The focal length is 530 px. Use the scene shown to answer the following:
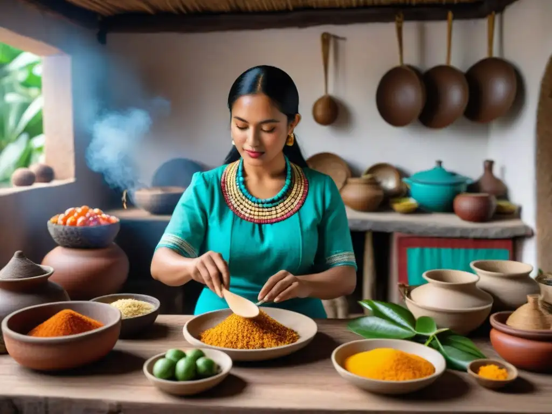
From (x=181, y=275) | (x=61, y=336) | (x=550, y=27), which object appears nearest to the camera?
(x=61, y=336)

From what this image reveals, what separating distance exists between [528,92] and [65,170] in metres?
2.82

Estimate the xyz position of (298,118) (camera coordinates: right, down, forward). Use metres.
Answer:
(0.07, -0.28, 1.65)

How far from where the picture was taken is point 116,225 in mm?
2744

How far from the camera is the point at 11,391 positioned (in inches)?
41.2

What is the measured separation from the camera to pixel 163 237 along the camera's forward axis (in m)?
1.64

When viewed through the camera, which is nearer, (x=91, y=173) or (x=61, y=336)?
(x=61, y=336)

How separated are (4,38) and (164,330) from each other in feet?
6.51

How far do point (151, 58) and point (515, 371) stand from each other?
3.25m

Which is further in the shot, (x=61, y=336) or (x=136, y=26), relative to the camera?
(x=136, y=26)

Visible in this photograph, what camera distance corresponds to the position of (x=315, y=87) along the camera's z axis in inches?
141

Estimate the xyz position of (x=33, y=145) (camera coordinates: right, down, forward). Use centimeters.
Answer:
(-208, -53, 455)

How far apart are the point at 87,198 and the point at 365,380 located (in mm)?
2855

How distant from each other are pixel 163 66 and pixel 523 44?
2.29 meters

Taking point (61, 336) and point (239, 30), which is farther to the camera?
point (239, 30)

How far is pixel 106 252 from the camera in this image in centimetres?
269

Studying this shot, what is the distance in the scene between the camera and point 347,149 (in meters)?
3.63

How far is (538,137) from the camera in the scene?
114 inches

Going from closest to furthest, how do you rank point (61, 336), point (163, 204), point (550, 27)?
point (61, 336), point (550, 27), point (163, 204)

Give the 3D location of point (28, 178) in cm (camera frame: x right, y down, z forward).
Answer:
(-137, -16, 292)

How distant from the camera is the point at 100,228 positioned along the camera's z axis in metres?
2.63

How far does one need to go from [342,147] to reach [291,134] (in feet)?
6.63

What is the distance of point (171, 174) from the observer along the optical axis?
3.66 meters
